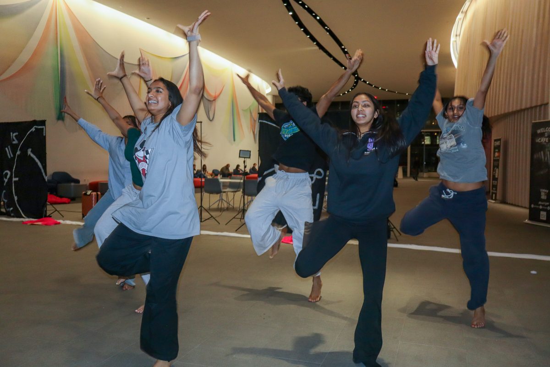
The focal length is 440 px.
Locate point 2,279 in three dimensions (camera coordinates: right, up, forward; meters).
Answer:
(-2.56, -0.90, 4.11)

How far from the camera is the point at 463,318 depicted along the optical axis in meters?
3.24

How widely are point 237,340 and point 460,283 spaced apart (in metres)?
2.48

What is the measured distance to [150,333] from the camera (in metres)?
2.25

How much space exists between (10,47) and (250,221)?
9.51 m

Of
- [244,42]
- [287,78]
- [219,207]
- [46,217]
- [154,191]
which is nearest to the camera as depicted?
[154,191]

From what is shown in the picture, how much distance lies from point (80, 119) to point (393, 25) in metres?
12.0

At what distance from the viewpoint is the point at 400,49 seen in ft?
54.0

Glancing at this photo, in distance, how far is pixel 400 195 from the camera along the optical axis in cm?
1546

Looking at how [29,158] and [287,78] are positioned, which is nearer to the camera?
[29,158]

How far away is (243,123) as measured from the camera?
70.8 feet

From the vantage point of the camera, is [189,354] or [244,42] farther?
[244,42]

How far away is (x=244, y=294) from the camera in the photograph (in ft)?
12.4

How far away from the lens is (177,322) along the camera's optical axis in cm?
229

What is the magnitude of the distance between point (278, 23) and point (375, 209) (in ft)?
40.8

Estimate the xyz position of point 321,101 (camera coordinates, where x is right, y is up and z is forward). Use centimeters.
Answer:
(36, 63, 334)

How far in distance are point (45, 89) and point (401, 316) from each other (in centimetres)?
1088

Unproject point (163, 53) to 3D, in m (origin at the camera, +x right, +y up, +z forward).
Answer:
(-3.88, 4.52, 15.17)

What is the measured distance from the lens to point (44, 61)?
11.0 meters

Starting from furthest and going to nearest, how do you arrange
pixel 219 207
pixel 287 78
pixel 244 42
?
pixel 287 78
pixel 244 42
pixel 219 207

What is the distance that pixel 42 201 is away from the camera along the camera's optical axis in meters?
8.23

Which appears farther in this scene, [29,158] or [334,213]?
[29,158]

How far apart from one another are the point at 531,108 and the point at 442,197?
9.78m
